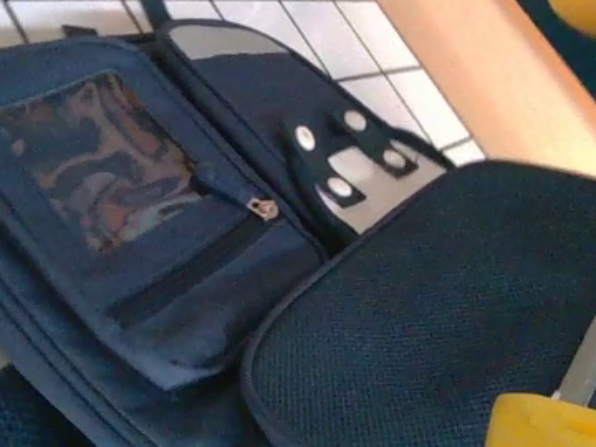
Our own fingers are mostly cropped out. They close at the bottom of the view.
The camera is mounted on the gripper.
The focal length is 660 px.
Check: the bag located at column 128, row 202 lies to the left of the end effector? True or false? True
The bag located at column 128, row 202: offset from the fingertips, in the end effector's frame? Left by 4.3 cm, down by 5.8 cm and forward by 18.0 cm
